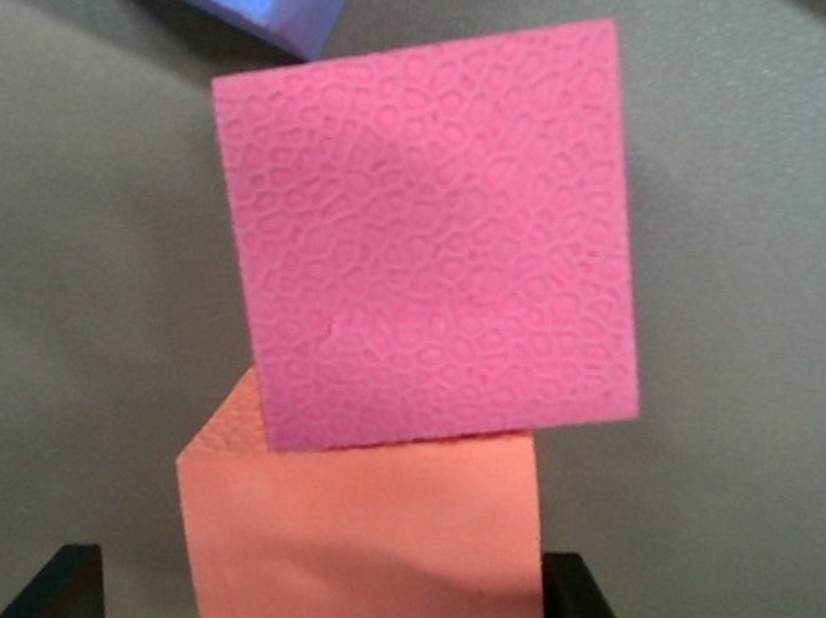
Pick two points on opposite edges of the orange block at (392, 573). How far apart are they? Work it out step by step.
Real span: about 5.8 cm
Endpoints: (196, 588), (542, 563)
Span in pixels = sqrt((542 - 196)^2 + (588 - 563)^2) = 347 px
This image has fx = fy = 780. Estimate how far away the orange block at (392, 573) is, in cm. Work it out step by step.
Depth = focal length * real span / span in pixels = 780 * 5.8 / 347 = 13.0 cm
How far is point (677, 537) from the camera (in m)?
0.183
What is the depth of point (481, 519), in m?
0.125
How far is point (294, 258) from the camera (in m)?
0.117
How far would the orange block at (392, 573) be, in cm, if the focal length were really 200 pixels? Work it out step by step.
Depth = focal length * real span / span in pixels = 200 * 5.8 / 347 = 3.3 cm
